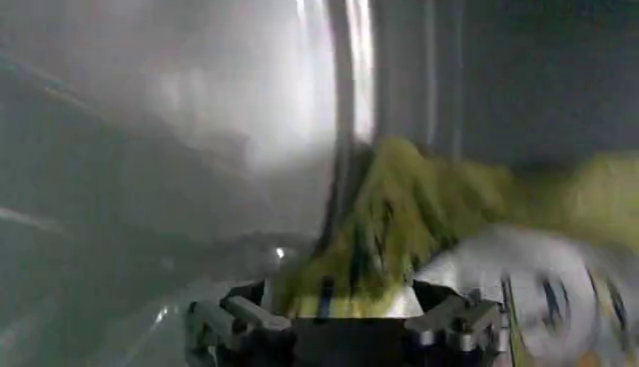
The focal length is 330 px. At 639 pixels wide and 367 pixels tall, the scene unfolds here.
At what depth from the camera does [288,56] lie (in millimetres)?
222

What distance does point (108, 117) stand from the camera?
0.532 feet

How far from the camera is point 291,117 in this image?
230 millimetres

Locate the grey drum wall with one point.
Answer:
(151, 151)

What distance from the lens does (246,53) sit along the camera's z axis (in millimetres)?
205

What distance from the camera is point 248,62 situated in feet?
0.679

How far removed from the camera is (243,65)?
206mm

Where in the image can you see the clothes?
(419, 199)

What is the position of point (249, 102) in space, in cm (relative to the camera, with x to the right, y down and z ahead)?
(-4.4, -5.3, 21.2)

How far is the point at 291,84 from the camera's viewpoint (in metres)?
0.227

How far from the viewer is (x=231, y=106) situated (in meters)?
0.206

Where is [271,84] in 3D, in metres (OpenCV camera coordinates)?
(-0.031, -0.066, 0.219)
